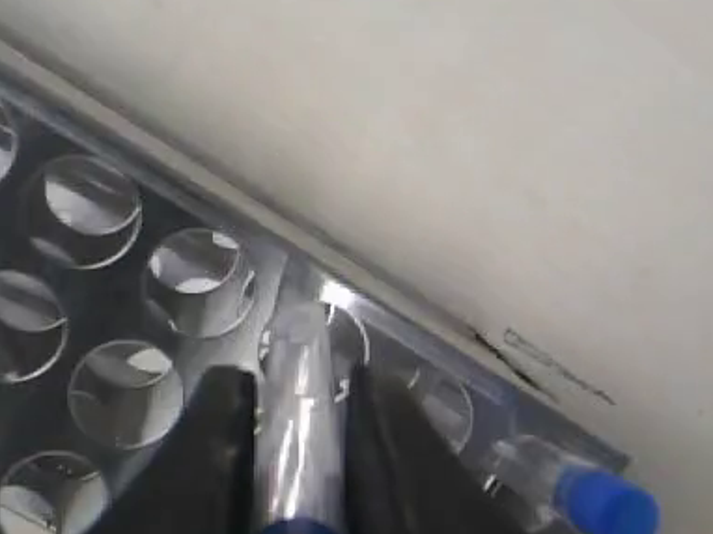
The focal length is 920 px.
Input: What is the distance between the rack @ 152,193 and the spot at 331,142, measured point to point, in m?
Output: ~0.095 meters.
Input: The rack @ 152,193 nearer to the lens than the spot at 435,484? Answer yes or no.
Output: No.
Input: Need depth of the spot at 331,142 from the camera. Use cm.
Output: ~25.6 centimeters.
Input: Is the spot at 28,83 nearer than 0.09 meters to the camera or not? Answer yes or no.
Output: No.
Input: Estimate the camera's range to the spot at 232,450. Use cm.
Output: ~9.3 centimeters.
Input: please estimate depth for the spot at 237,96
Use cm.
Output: ~24.9 centimeters.
